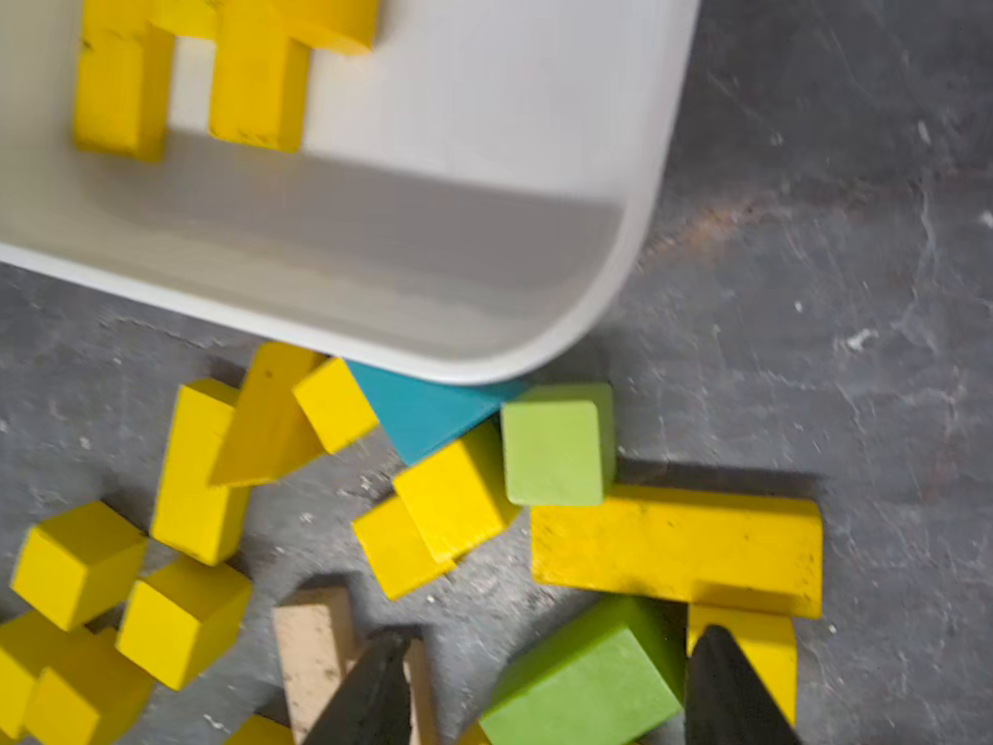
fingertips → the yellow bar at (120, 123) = 0.249 metres.
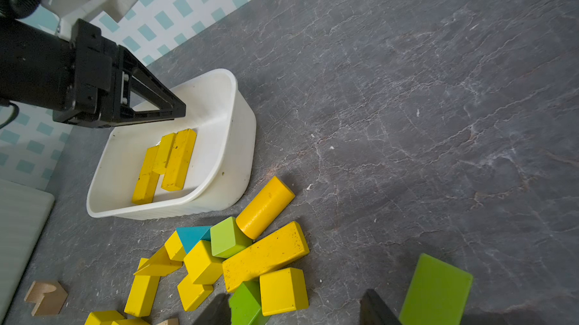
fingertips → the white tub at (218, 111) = 0.299 metres.
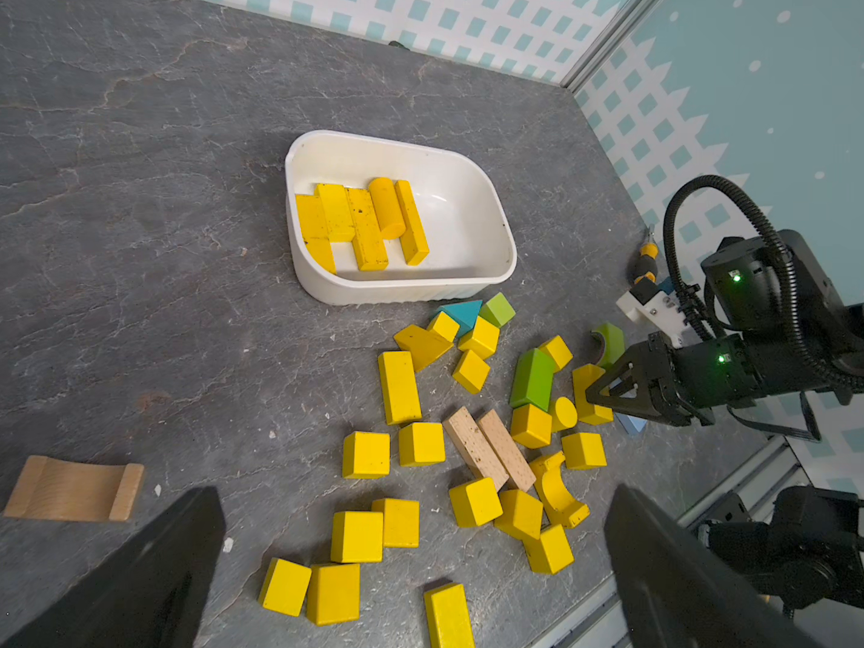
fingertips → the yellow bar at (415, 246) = 0.356 metres.
